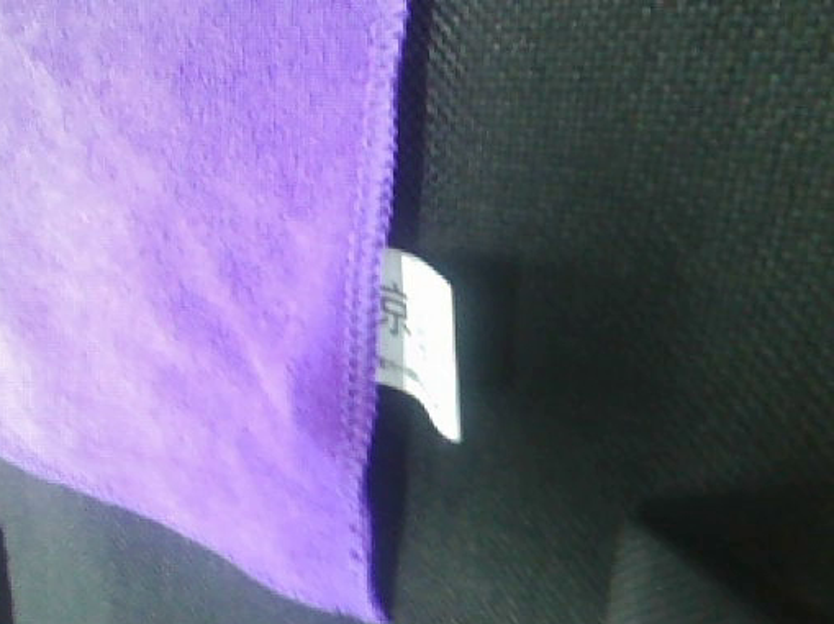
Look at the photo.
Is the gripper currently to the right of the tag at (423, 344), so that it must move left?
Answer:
No
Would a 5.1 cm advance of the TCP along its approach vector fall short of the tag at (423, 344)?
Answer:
No
